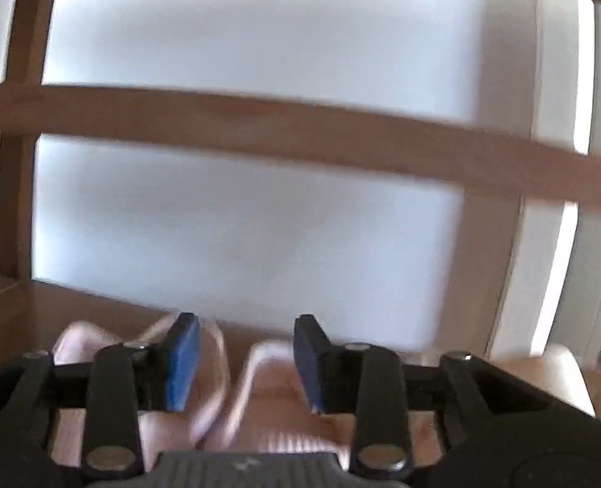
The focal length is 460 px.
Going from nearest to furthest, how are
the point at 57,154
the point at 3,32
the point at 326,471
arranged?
1. the point at 326,471
2. the point at 3,32
3. the point at 57,154

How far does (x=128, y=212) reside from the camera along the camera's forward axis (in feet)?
1.639

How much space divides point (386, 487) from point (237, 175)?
0.445 meters

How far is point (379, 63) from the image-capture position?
456mm

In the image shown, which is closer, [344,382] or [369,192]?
[344,382]

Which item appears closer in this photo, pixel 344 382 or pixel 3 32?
pixel 344 382

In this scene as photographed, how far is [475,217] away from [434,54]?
176 mm

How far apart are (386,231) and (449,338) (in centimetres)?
14.1

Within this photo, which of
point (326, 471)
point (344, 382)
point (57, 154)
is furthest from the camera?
point (57, 154)

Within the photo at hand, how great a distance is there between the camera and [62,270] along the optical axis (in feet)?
1.720

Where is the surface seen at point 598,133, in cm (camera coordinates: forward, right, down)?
(42.3, 33.1, -11.5)

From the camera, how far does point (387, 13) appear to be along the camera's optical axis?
1.456 feet

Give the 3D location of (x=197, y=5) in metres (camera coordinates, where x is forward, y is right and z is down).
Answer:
(0.470, -0.114, -0.272)

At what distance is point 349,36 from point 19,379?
46.6cm

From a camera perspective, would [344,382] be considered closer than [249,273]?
Yes

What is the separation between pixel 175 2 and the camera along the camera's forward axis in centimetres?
47.2

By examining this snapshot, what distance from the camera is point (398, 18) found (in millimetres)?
443

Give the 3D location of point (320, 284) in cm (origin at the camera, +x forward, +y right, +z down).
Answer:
(49.4, 2.2, 4.3)

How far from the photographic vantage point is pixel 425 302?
48.4 centimetres

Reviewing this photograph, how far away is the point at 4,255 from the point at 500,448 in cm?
53.8

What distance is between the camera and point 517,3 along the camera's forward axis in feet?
1.345

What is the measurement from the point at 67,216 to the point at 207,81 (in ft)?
0.771

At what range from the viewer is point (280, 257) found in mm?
492
